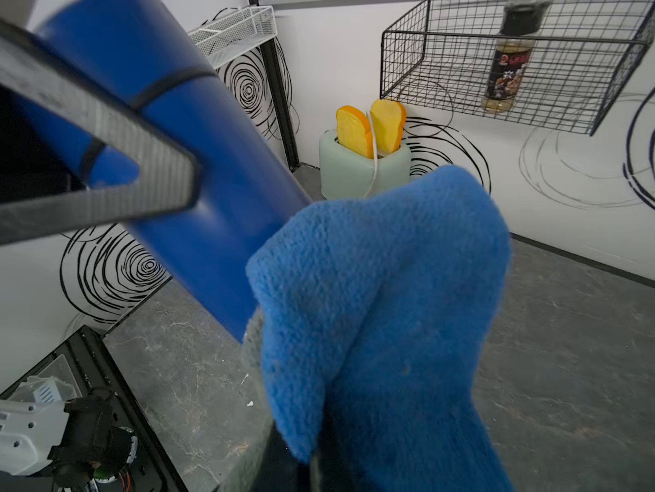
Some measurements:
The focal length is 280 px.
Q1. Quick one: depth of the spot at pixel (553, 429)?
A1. 414 mm

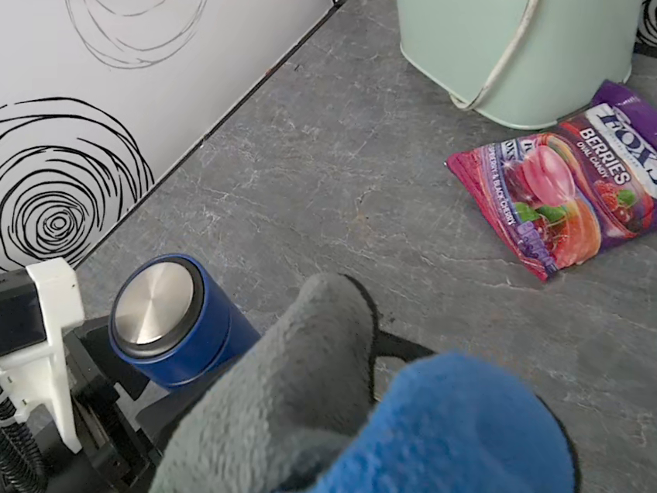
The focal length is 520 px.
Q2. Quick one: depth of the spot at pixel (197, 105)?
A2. 734 mm

